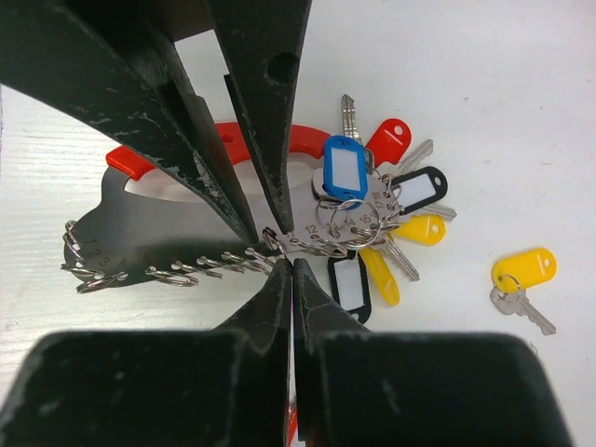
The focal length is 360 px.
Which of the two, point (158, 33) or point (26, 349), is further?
point (26, 349)

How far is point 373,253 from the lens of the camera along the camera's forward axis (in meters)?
0.210

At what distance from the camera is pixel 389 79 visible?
225mm

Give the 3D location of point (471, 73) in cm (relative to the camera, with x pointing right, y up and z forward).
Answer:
(11.4, 10.0, 23.6)

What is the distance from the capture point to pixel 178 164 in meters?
0.098

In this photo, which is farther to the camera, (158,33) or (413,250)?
(413,250)

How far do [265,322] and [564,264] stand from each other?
0.243 metres

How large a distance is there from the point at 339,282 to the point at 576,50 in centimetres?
23.7

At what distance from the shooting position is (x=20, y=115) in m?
0.184

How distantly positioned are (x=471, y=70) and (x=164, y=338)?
0.867ft

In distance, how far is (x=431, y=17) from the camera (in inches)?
9.20

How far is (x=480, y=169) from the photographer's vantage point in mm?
232

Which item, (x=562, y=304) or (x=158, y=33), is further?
(x=562, y=304)

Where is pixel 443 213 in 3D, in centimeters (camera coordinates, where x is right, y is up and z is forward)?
(8.9, 0.7, 22.2)

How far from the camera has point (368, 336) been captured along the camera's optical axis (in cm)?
3.3

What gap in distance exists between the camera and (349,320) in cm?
8.5

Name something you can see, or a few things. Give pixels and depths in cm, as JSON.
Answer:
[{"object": "loose yellow-tagged key", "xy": [521, 270], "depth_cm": 22.8}, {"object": "red loop handle", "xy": [307, 140], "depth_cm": 19.8}]

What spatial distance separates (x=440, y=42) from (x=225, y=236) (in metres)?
0.187
